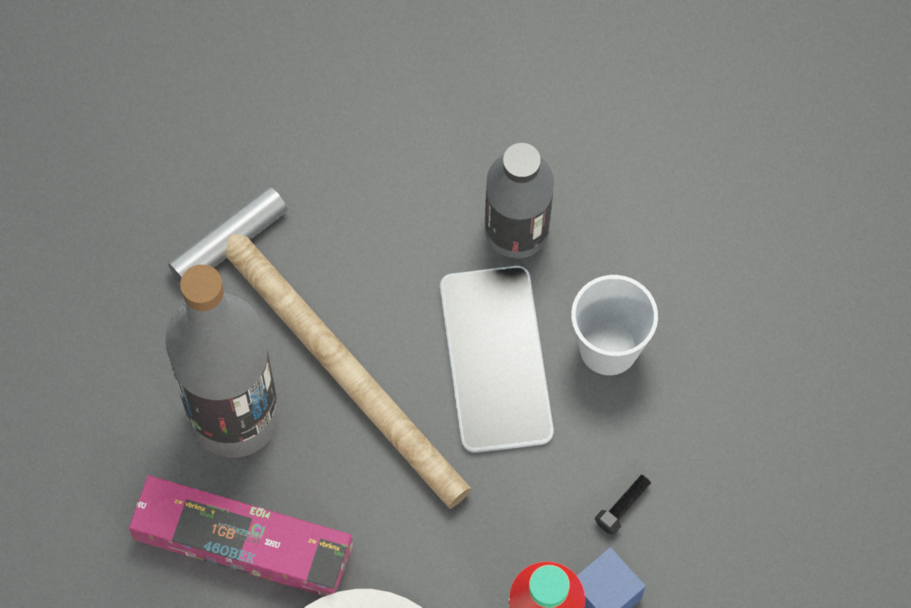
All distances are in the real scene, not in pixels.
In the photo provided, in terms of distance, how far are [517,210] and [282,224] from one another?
0.741ft

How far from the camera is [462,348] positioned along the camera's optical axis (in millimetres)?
2078

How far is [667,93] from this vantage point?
85.57 inches

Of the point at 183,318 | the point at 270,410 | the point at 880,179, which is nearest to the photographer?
the point at 183,318

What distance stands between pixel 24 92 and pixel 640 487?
646 mm

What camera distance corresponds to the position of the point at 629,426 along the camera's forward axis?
2.063 metres

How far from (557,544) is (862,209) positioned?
0.403m

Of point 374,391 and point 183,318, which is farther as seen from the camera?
point 374,391

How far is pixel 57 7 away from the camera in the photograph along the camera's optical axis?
2201 millimetres

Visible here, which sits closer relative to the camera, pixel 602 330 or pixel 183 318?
pixel 183 318

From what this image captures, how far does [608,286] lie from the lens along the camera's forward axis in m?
2.037

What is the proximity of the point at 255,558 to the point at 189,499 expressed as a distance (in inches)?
2.90

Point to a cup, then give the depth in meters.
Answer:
[613, 322], 2.092 meters

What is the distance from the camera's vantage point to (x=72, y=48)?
7.173 feet

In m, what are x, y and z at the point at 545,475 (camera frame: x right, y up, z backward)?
(0.075, -0.143, -2.047)

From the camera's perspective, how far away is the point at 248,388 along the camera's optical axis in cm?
191.3

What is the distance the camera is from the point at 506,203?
202.0cm

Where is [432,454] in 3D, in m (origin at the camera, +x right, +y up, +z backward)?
(-0.019, -0.124, -2.027)
